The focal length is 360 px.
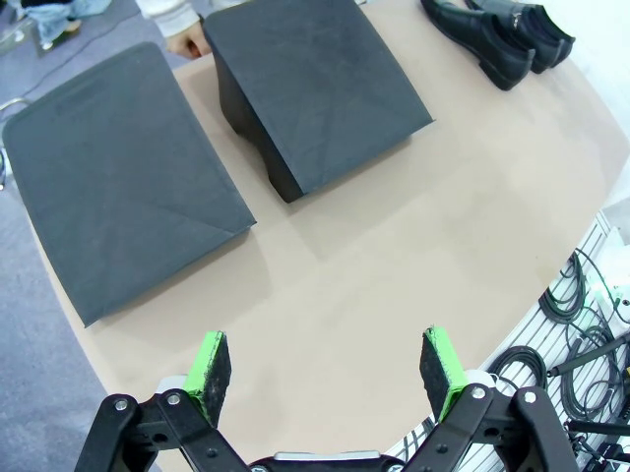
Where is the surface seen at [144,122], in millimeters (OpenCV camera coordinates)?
(-179, -124, 330)

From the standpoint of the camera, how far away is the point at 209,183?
35.0cm

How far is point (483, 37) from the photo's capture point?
1.704ft

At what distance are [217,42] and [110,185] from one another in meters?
0.200

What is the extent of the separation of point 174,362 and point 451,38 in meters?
0.717

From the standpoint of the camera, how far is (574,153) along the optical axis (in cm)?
57.7

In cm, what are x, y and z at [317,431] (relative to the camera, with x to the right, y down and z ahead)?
(0.4, 22.3, 37.4)

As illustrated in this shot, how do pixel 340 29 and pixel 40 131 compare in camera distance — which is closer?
pixel 40 131

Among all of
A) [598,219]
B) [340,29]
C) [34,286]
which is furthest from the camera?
[34,286]

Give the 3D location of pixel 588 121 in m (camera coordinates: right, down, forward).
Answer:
(0.644, -0.279, 0.624)

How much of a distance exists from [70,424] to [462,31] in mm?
1688

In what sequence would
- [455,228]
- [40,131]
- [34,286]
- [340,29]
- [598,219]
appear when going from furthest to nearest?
[34,286] → [598,219] → [455,228] → [340,29] → [40,131]

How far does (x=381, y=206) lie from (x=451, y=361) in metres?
0.367

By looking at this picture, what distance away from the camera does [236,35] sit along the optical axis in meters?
0.364

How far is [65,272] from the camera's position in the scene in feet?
0.976

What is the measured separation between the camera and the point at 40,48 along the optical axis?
143.2 cm

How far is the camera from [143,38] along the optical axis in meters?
1.555

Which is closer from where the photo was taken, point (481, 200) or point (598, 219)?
point (481, 200)

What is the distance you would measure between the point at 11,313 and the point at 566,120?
191.7cm

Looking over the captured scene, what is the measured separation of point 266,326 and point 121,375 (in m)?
0.184

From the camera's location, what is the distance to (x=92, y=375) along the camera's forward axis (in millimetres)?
1065

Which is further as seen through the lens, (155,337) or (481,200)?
(481,200)

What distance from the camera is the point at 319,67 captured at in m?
0.397
